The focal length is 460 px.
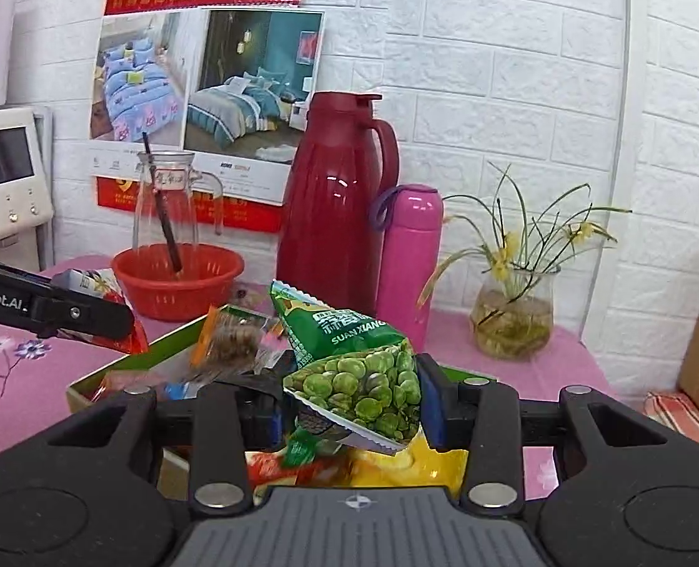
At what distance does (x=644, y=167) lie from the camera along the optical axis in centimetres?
55.2

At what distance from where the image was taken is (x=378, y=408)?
0.119 meters

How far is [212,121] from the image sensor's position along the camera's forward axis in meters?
0.630

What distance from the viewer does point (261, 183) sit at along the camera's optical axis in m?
0.643

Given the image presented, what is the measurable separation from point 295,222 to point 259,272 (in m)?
0.167

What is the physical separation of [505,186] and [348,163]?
0.226m

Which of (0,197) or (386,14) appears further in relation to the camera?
(0,197)

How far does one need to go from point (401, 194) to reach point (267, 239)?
10.68 inches

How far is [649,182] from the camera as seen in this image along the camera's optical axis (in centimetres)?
55.7

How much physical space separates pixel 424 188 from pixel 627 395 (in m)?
0.514

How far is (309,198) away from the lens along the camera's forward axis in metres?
0.551

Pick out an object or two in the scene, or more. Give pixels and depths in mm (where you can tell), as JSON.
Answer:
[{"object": "green pea snack packet", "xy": [358, 372], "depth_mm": 120}, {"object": "box", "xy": [161, 345]}]

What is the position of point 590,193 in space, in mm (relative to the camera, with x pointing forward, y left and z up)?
(582, -337, 122)

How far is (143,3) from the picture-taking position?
0.597 meters

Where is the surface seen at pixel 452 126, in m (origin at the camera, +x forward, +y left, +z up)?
(0.594, -0.139, 0.211)

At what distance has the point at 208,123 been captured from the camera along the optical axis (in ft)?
2.072

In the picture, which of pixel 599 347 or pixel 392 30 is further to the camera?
pixel 599 347
